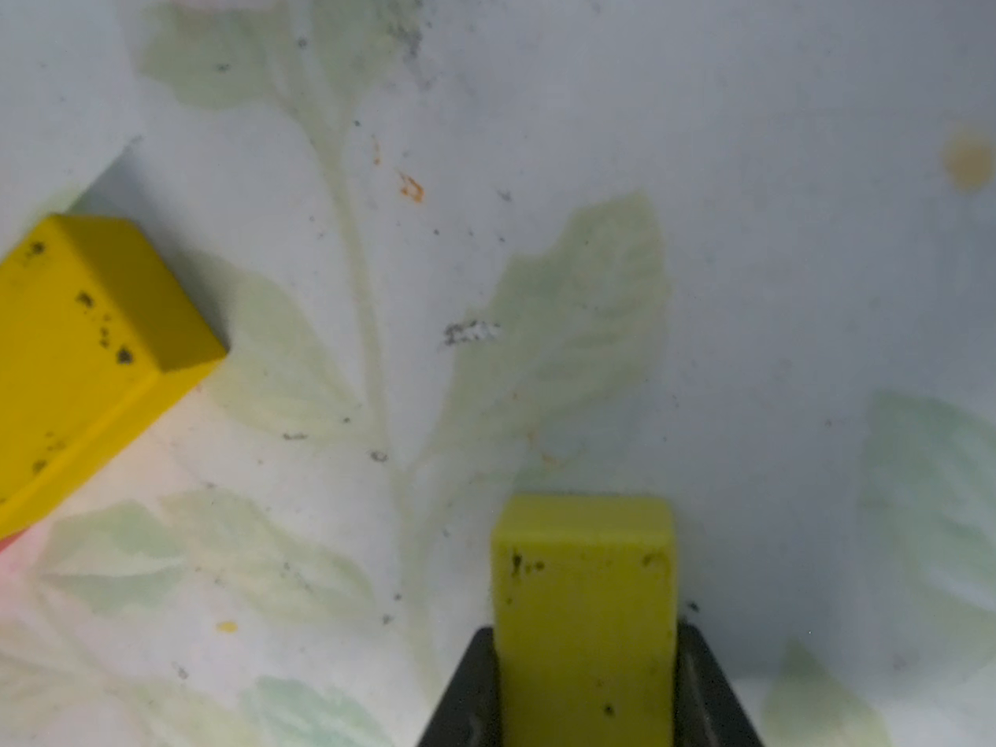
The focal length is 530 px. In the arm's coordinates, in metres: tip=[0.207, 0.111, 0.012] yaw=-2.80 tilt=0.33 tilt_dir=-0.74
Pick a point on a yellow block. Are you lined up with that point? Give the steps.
Yellow block: pixel (581, 565)
Going straight down, the gripper lands at: (571, 642)
Offset right in the picture: about 0.004 m
Offset up in the picture: about 0.022 m
Picture right, in the arm's axes = (cos(yaw), sin(yaw)) = (cos(-2.80), sin(-2.80)) = (-0.942, -0.335)
Picture up, in the arm's axes = (-sin(yaw), cos(yaw)) = (0.335, -0.942)
Move = offset right * picture right + offset up * picture up = 0.004 * (-0.942, -0.335) + 0.022 * (0.335, -0.942) = (0.004, -0.022) m
Goal = tip + move = (0.207, 0.111) + (0.004, -0.022) = (0.211, 0.089) m
Length of the move = sqrt(0.004^2 + (-0.022)^2) = 0.022 m
Lined up (within 0.02 m)? 0.022 >= 0.02, so no
